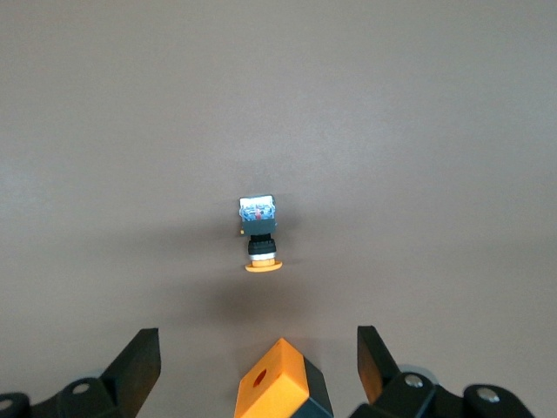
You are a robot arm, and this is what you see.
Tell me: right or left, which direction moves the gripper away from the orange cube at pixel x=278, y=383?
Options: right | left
left
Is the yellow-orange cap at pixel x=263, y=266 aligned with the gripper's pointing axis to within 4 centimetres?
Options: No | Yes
Yes
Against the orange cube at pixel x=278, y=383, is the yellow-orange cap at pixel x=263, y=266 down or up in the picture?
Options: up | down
up
